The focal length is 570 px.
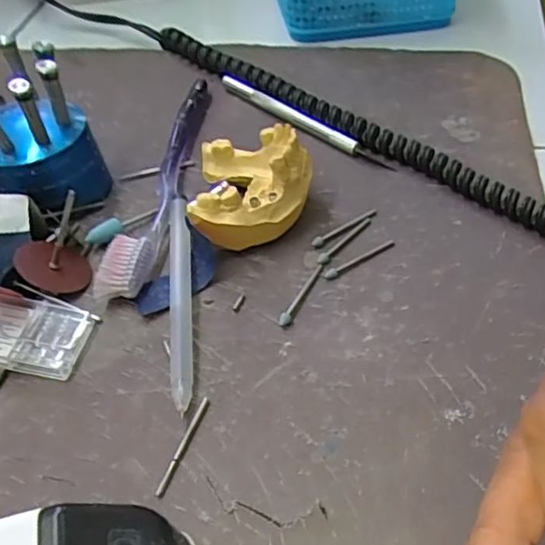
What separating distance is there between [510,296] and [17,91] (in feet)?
0.79

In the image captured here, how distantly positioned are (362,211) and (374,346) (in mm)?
92

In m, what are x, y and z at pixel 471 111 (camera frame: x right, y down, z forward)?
(0.129, -0.100, 0.373)

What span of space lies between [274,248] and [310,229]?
0.02m

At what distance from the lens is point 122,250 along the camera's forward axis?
0.961ft

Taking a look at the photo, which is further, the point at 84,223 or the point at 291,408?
the point at 84,223

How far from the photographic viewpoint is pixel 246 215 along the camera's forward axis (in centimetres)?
28.8

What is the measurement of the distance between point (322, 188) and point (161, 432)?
16.5cm

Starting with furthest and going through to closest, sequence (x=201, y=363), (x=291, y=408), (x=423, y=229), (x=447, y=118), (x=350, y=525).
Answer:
(x=447, y=118), (x=423, y=229), (x=201, y=363), (x=291, y=408), (x=350, y=525)

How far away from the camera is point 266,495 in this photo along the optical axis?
20.3cm

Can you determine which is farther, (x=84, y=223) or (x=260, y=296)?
(x=84, y=223)

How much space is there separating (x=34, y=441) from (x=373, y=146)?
0.24 metres

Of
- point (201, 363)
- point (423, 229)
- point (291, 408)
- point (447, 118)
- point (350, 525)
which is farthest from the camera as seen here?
point (447, 118)

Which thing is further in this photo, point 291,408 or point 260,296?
point 260,296

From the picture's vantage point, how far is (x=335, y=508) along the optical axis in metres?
0.20

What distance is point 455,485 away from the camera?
19.5 centimetres

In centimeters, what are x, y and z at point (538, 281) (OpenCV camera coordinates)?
(12.8, 0.4, 26.2)

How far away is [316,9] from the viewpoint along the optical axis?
17.47 inches

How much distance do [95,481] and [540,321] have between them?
20.0cm

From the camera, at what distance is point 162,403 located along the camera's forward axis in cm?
24.0

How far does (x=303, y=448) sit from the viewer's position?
215 millimetres

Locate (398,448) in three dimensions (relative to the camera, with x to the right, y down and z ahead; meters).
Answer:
(0.049, 0.068, 0.209)

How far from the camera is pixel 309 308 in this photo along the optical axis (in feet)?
0.88
